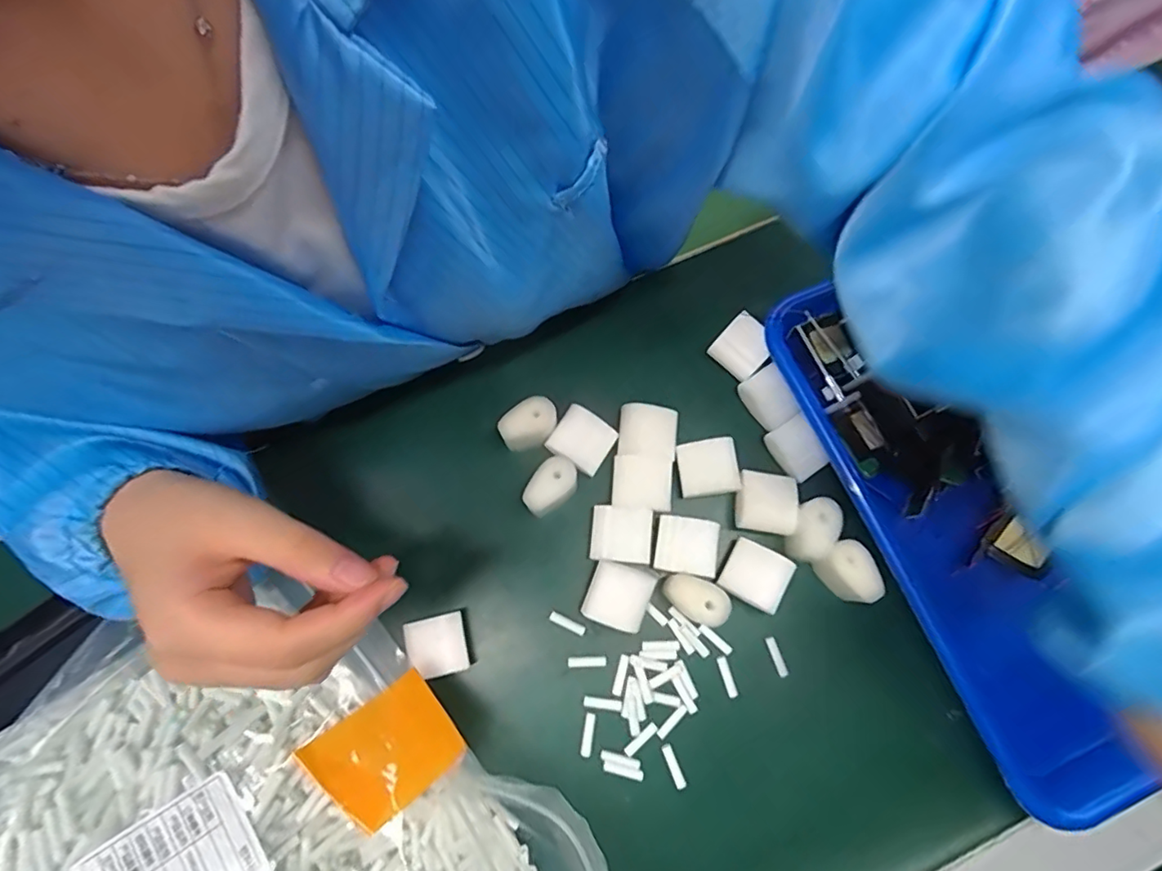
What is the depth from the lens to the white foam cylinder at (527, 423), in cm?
35.3
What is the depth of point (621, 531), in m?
0.339
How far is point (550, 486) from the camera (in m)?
0.336
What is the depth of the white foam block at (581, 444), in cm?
35.6
